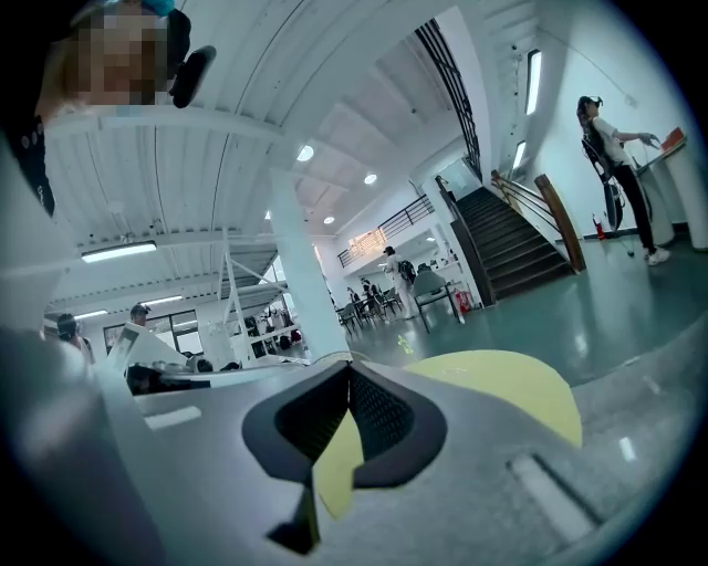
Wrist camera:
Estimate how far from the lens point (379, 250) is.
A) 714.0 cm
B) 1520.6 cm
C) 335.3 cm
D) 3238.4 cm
A
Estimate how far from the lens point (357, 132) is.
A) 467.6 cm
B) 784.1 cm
A
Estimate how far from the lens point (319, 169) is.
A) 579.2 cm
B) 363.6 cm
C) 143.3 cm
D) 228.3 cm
A
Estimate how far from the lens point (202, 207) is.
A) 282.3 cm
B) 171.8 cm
B
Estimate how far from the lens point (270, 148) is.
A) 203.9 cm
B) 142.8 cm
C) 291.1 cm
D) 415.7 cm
B
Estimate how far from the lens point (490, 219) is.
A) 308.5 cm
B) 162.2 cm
A
